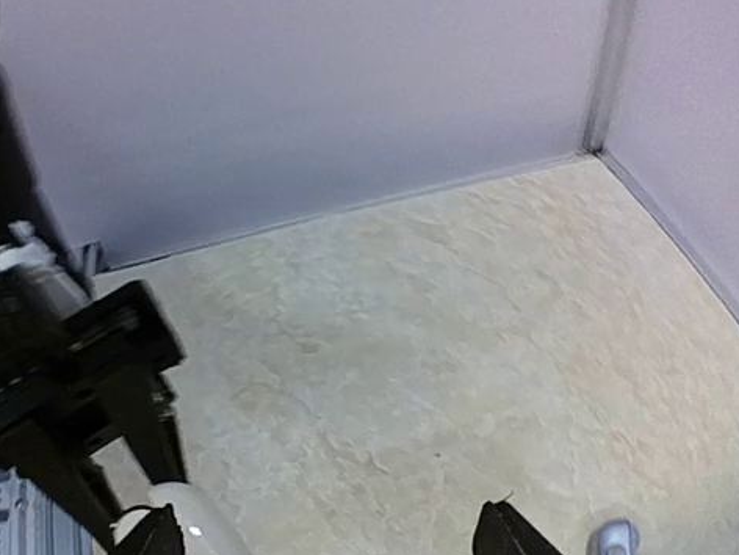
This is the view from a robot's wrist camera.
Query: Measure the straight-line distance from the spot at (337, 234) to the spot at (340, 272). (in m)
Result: The actual distance between the spot at (337, 234) and the spot at (340, 272) is close to 0.060 metres.
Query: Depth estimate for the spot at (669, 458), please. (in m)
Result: The image puts the spot at (669, 458) at a depth of 0.426 metres.
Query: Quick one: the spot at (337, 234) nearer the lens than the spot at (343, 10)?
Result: No.
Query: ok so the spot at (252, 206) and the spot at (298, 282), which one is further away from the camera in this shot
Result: Of the spot at (252, 206) and the spot at (298, 282), the more distant from the viewpoint is the spot at (252, 206).
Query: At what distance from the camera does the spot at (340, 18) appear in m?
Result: From the viewpoint of this photo, the spot at (340, 18) is 0.520 metres away.
